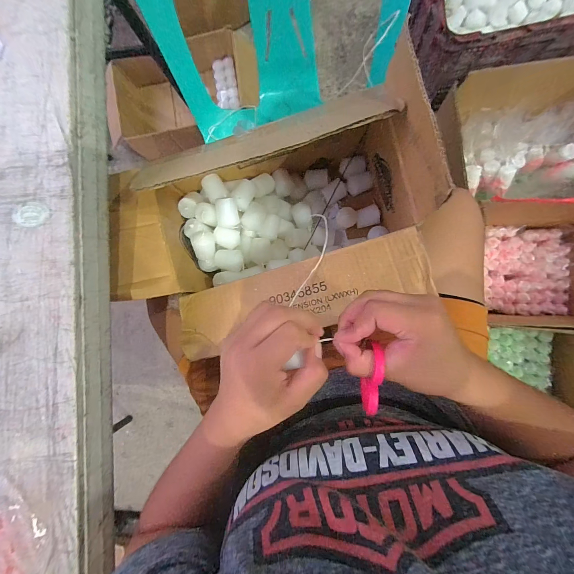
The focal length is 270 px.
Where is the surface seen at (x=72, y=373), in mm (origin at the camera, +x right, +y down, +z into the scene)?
(-218, 88, 276)

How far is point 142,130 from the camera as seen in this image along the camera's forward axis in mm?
1022

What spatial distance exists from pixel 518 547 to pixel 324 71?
1.276 metres

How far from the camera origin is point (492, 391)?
22.8 centimetres

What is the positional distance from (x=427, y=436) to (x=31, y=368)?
15.36 inches

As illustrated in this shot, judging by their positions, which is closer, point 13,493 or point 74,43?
point 13,493

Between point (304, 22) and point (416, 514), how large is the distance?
70.6 centimetres

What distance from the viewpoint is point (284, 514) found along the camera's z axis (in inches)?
7.85

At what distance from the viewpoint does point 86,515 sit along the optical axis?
0.277m

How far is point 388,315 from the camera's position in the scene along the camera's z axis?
0.660 ft

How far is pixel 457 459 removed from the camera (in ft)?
0.697

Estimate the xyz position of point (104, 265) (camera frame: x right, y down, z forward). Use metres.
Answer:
(-0.212, -0.025, 0.316)

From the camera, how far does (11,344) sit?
0.278m

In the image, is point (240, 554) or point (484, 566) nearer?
point (484, 566)

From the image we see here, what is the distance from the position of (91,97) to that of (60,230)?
157 millimetres

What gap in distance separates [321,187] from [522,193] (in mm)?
657

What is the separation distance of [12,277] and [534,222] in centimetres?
115.0

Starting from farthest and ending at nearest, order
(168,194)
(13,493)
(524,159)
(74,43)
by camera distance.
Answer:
(524,159), (168,194), (74,43), (13,493)

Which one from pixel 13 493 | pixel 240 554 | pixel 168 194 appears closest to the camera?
pixel 240 554

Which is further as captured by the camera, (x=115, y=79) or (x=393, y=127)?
(x=115, y=79)

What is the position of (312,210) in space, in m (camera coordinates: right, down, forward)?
(0.051, -0.153, 0.546)

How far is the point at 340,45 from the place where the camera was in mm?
982

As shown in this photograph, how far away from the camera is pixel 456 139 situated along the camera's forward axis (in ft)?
2.103
